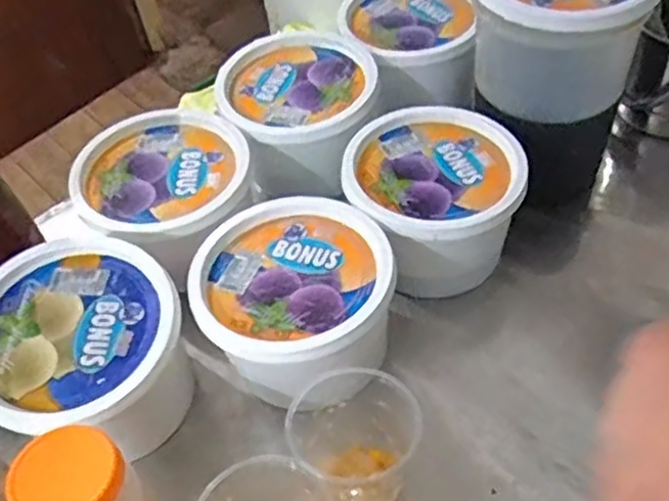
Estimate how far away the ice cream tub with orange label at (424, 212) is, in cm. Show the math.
Edge pixels: (433, 105), (433, 298)
Actual span: about 19.3 cm
Apparent span = 298 - 105 = 193 px
Focal length: about 710 px
Depth = focal length * actual span / apparent span = 710 * 19.3 / 193 = 71.0 cm
